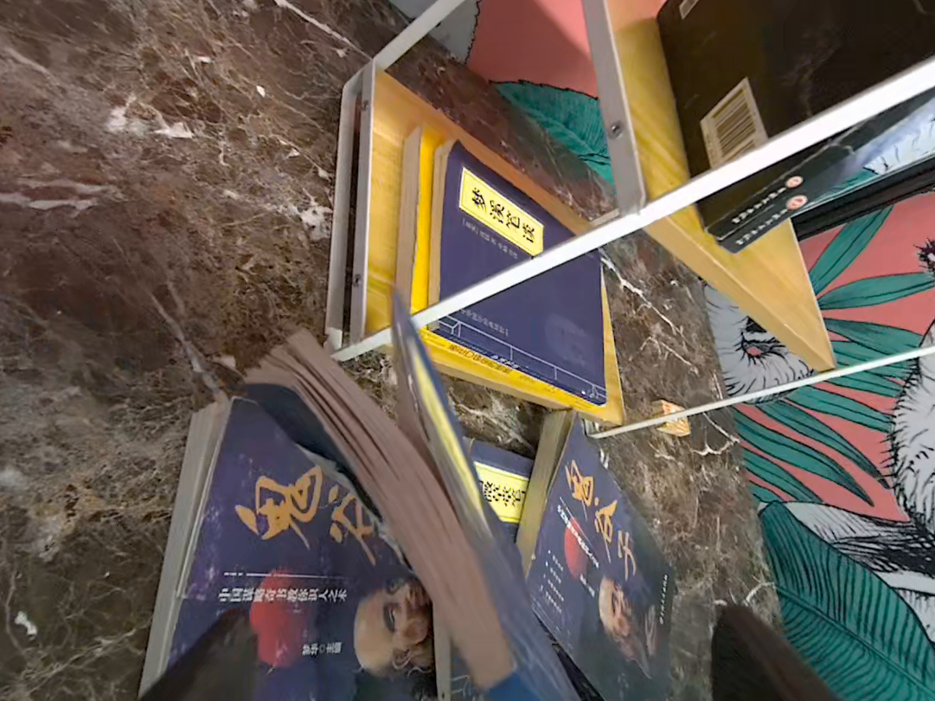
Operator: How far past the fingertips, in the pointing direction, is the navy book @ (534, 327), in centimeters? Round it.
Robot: About 31 cm.
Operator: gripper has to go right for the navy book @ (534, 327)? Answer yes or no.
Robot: Yes.
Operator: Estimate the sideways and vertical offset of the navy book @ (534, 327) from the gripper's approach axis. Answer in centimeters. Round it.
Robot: Right: 4 cm and down: 11 cm.
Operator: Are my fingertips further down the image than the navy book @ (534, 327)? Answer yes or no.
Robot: Yes.
